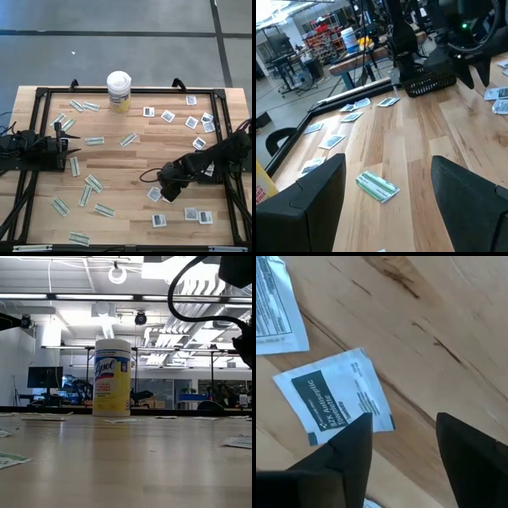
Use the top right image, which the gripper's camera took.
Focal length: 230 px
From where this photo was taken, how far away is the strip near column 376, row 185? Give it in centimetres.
36.7 centimetres from the camera.
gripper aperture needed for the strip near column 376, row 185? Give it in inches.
It measures about 1.4 inches.
